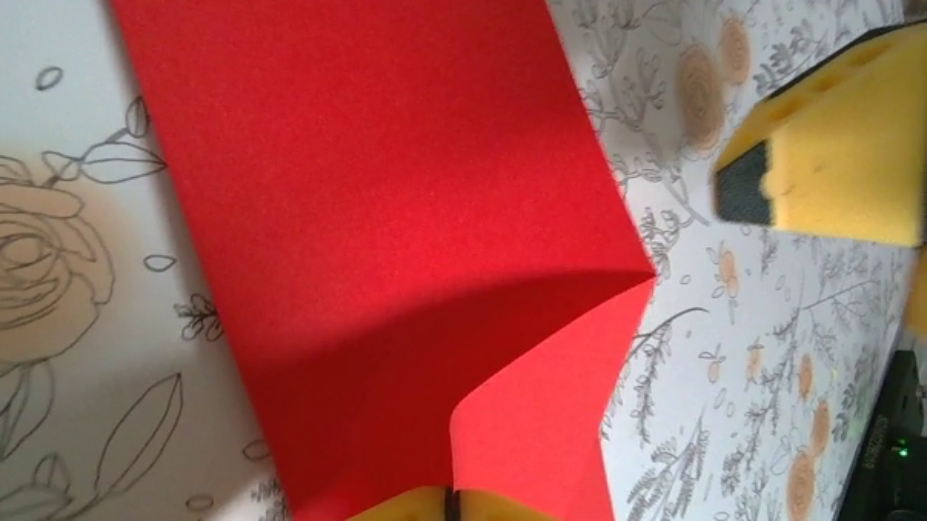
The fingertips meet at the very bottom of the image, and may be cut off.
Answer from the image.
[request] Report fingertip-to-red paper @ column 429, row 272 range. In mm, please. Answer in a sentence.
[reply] The gap is 51 mm.
